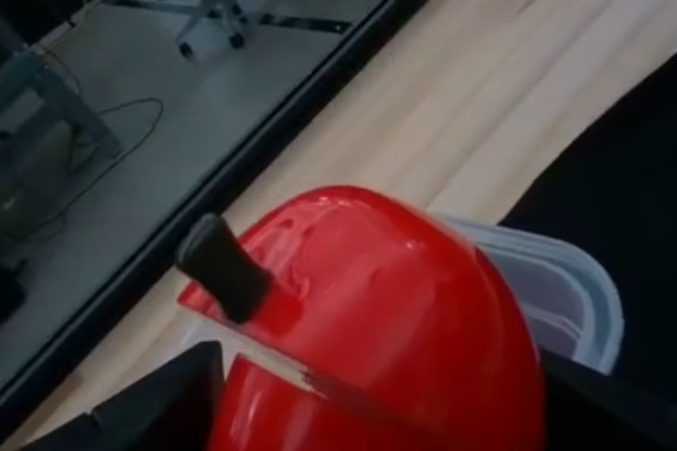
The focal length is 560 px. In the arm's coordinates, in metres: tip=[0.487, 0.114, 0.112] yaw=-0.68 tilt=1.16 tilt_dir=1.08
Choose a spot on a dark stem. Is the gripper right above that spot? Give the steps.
Dark stem: pixel (223, 271)
Spot straight below the gripper: (367, 373)
Offset right in the picture ≈ -0.007 m
Offset up in the picture ≈ -0.007 m (measured parallel to the ground, though from here the point appears above the landing spot)
Picture right, in the arm's axes = (cos(yaw), sin(yaw)) = (cos(-0.68), sin(-0.68)) = (0.778, -0.629)
Picture up, in the arm's axes = (-sin(yaw), cos(yaw)) = (0.629, 0.778)
Move = offset right * picture right + offset up * picture up = -0.007 * (0.778, -0.629) + (-0.007) * (0.629, 0.778) = (-0.010, -0.001) m
Target = tip + move = (0.487, 0.114) + (-0.010, -0.001) = (0.477, 0.113) m
Length of the move = sqrt((-0.010)^2 + (-0.001)^2) = 0.010 m
Lined up (within 0.02 m)? 0.010 < 0.02, so yes
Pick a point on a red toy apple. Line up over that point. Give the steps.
Red toy apple: pixel (364, 357)
Spot straight below the gripper: (367, 373)
Offset right in the picture ≈ 0.010 m
Offset up in the picture ≈ -0.020 m (measured parallel to the ground, though from here the point appears above the landing spot)
Picture right, in the arm's axes = (cos(yaw), sin(yaw)) = (cos(-0.68), sin(-0.68)) = (0.778, -0.629)
Picture up, in the arm's axes = (-sin(yaw), cos(yaw)) = (0.629, 0.778)
Move = offset right * picture right + offset up * picture up = 0.010 * (0.778, -0.629) + (-0.020) * (0.629, 0.778) = (-0.005, -0.022) m
Target = tip + move = (0.487, 0.114) + (-0.005, -0.022) = (0.482, 0.092) m
Length of the move = sqrt((-0.005)^2 + (-0.022)^2) = 0.023 m
Lined up to begin with (within 0.02 m)? 0.023 >= 0.02, so no
